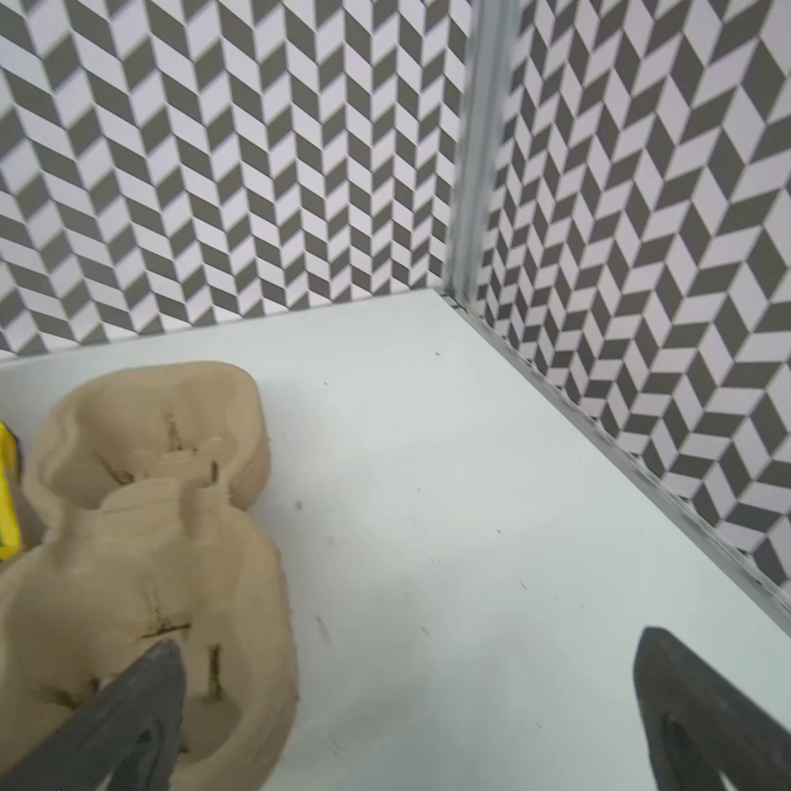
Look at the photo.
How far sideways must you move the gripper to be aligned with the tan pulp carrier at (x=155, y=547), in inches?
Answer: 4 inches to the left.
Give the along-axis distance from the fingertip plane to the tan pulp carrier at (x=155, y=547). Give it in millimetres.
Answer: 78 millimetres.
